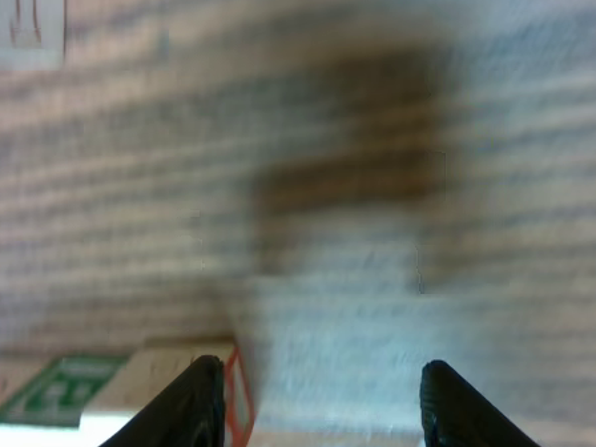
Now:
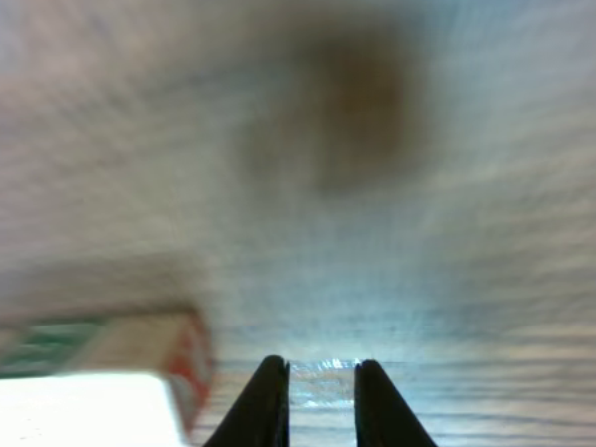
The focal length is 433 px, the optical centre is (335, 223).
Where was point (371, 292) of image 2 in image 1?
[439, 353]
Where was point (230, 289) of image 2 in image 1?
[276, 337]
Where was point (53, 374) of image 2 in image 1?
[70, 426]
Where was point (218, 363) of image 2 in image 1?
[258, 417]
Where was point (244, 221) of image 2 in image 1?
[300, 263]
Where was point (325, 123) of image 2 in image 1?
[408, 158]
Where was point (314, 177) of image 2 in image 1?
[388, 219]
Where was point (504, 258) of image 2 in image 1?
out of view
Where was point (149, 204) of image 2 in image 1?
[194, 235]
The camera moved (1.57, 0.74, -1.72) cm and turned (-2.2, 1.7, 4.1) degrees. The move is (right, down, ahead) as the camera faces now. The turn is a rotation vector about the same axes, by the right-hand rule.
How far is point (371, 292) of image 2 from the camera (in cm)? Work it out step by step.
In image 1: (439, 353)
Lens distortion: small
Corrected for the turn = (439, 353) rotated by (2.2, -1.7, -4.1) degrees = (433, 327)
Disparity in x = 433 − 371 = 62 px
Pixels from centre = 433 − 335 = 98 px
Depth = (focal length × move right − pixels from centre × move ahead) ÷ disparity = (433 × 1.57 − 98 × (-1.72)) ÷ 62 = (679.81 − (-168.56)) ÷ 62 = 848.37 ÷ 62 = 13.7 cm
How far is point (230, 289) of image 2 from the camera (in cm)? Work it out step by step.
In image 1: (276, 337)
Lens distortion: small
Corrected for the turn = (276, 337) rotated by (2.2, -1.7, -4.1) degrees = (271, 324)
Disparity in x = 271 − 230 = 41 px
Pixels from centre = 271 − 335 = -64 px
Depth = (focal length × move right − pixels from centre × move ahead) ÷ disparity = (433 × 1.57 − (-64) × (-1.72)) ÷ 41 = (679.81 − 110.08) ÷ 41 = 569.73 ÷ 41 = 13.9 cm
